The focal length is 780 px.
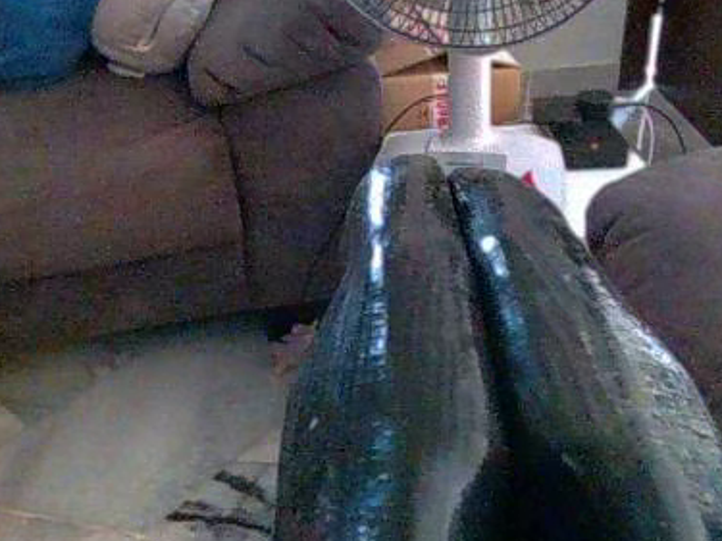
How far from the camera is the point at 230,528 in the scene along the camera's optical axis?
1.036 metres

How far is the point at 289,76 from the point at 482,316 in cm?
99.1

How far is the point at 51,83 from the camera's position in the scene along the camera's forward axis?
43.83 inches

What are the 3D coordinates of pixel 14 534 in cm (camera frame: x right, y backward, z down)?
(-45.2, -104.9, 34.1)

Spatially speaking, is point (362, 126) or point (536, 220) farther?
point (362, 126)

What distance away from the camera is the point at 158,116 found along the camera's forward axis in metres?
1.067

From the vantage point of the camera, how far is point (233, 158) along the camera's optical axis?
1.096 m

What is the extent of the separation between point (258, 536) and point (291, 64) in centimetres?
60.9

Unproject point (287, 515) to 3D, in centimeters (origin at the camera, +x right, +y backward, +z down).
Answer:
(-0.5, -5.8, 1.7)

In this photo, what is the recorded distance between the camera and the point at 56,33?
3.503 feet

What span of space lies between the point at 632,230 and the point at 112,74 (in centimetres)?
86.5

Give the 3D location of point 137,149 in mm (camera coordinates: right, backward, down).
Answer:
(-306, -1051, -166)

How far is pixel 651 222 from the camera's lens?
0.525 metres

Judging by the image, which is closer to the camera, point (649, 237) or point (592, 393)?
point (592, 393)

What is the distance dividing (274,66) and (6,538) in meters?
0.705

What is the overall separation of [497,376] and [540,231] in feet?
0.058

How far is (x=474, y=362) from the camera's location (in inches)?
2.44

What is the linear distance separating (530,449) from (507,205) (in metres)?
0.028

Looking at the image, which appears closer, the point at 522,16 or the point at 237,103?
the point at 522,16

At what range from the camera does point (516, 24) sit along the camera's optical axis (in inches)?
30.77

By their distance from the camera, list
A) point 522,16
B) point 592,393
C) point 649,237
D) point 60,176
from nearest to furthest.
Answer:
point 592,393 → point 649,237 → point 522,16 → point 60,176

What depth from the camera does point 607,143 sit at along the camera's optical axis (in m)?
1.036

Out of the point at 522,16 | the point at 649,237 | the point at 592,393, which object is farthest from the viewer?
the point at 522,16
